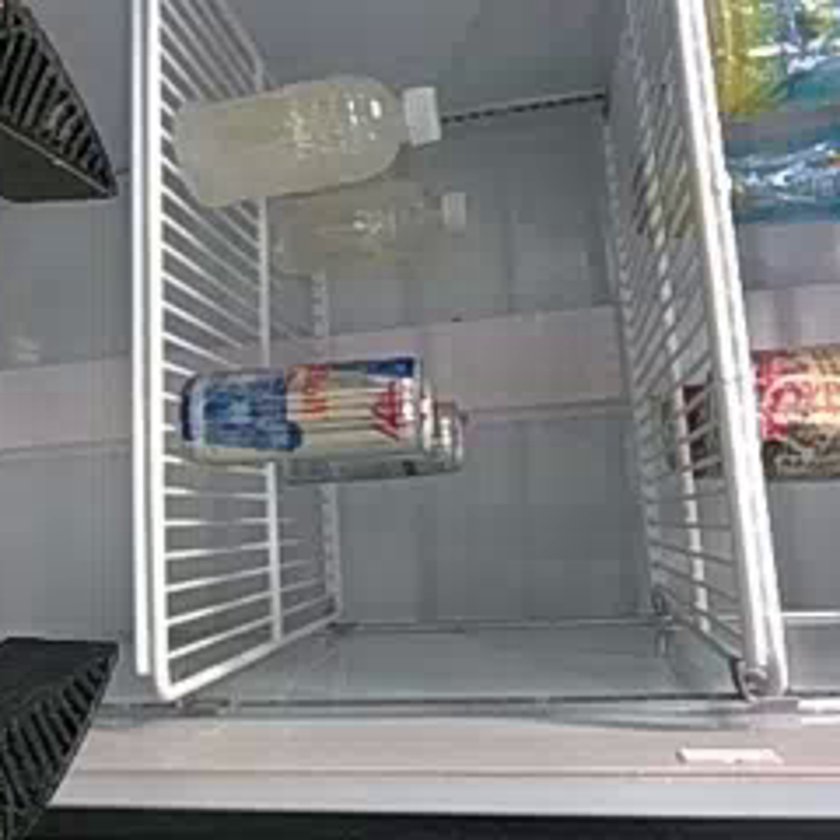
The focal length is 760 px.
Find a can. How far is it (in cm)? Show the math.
Pixel: (341, 411)
Edges: (182, 418), (423, 406)
Apparent size = sqrt((423 - 182)^2 + (418 - 406)^2) = 241 px
True size ≈ 13.1 cm
Depth = focal length * true size / apparent size = 760 * 13.1 / 241 = 41.3 cm
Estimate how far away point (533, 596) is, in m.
0.679
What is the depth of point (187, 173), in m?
0.451
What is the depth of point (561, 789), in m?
0.259
